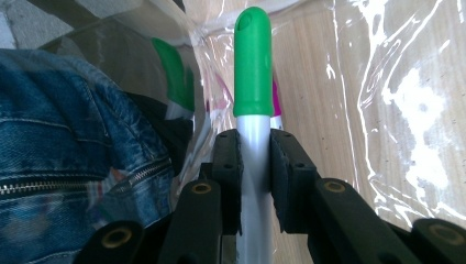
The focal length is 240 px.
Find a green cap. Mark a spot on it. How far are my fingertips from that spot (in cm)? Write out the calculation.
Where the fingertips would meet: at (251, 145), depth ≈ 11.2 cm
Green cap: at (253, 30), depth ≈ 10.6 cm
Forward = object depth - fingertip depth = 10.6 - 11.2 = -0.6 cm
Right of the fingertips ≈ 0.0 cm
Down from the fingertips ≈ -5.2 cm
Total distance = √(forward² + right² + down²) = √((-0.6)² + 0.0² + (-5.2)²) = 5.2 cm
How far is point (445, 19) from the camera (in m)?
0.169
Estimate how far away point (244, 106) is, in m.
0.107
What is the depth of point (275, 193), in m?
0.093
